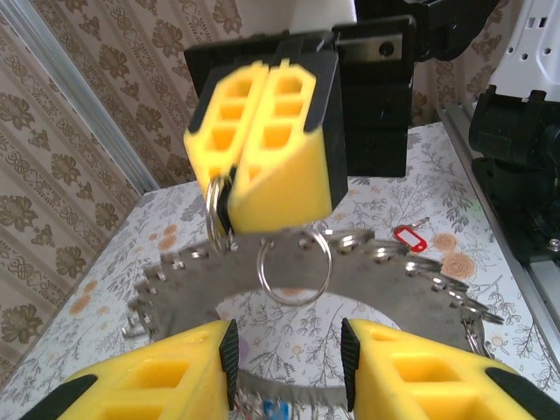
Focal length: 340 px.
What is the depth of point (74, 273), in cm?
69.3
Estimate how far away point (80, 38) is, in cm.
69.5
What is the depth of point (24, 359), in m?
0.542
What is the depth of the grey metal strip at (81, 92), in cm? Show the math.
Physical size ≈ 5.6 cm
Edge pixels: (69, 102), (90, 87)
Apparent size = √((90 - 69)² + (102 - 87)²) = 26 px
Depth = focal length · physical size / apparent size = 340 · 5.6 / 26 = 73.2 cm
